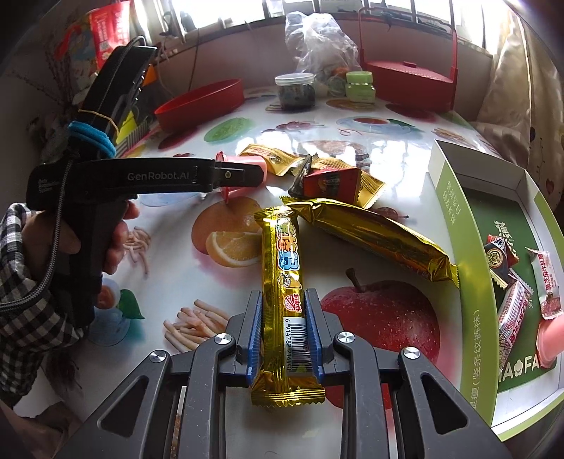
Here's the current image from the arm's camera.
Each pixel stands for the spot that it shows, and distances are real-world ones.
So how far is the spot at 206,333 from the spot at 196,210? The spot at 206,333 and the spot at 196,210 are 121 mm apart.
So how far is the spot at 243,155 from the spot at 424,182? The spot at 243,155 and the spot at 424,182 are 188 mm apart.
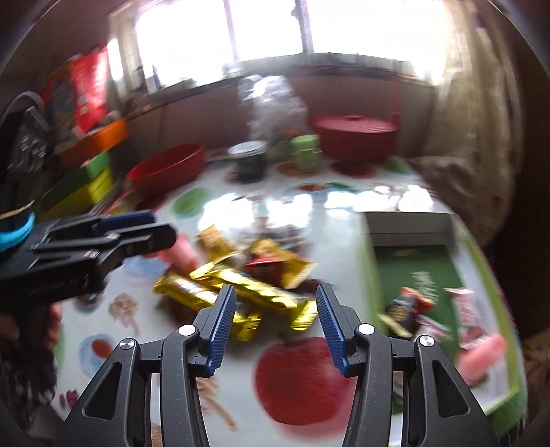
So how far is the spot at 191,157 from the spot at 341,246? The spot at 191,157 and the spot at 341,246 are 381 mm apart.
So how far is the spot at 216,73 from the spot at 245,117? The spot at 216,73 and the spot at 245,117 are 188 mm apart.
